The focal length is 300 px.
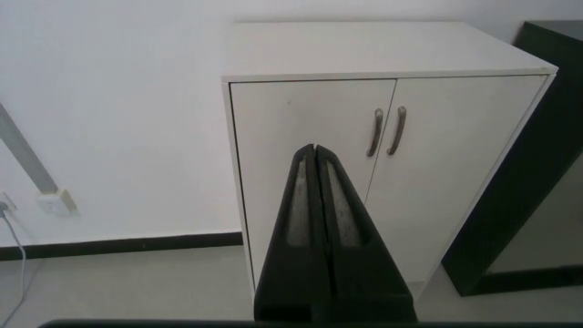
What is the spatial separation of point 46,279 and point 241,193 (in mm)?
823

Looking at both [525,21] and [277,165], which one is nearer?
[277,165]

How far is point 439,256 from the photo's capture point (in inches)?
27.73

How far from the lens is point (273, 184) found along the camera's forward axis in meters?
0.492

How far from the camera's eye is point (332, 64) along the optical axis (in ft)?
1.336

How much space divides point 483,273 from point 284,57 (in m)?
0.757

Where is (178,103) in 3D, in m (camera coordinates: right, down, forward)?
(-0.248, -0.145, 0.661)

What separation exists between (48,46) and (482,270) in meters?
1.107

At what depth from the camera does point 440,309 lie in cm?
87.3

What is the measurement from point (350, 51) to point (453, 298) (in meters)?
0.831

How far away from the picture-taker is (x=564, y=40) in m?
0.542

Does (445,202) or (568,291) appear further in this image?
(568,291)

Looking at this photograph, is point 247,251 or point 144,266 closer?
point 247,251

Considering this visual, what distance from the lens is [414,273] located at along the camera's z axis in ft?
2.489

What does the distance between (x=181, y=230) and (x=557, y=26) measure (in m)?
1.051

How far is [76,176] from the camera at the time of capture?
0.761 metres

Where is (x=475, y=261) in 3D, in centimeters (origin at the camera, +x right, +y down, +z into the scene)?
(50.1, 25.2, 79.8)

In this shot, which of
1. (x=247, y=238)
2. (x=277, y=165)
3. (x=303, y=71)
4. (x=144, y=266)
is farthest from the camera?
(x=144, y=266)

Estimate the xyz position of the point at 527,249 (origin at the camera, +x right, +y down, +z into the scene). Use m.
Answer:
(0.605, 0.204, 0.747)

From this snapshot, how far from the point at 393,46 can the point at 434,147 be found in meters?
0.175

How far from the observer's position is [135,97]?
0.644m

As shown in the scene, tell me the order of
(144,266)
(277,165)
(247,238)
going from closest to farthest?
(277,165) < (247,238) < (144,266)

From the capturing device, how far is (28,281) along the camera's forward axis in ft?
2.922
